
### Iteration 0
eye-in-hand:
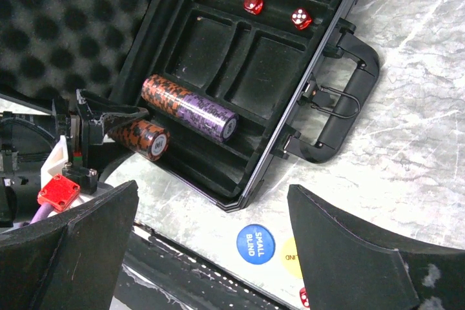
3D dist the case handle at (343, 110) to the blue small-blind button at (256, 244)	19 cm

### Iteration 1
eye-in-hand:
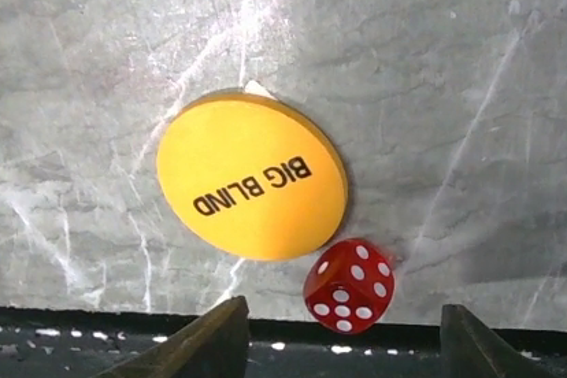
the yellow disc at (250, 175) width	5 cm

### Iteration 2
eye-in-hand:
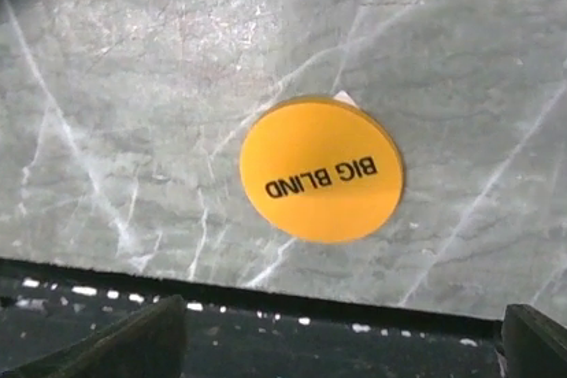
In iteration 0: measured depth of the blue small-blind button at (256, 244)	35 cm
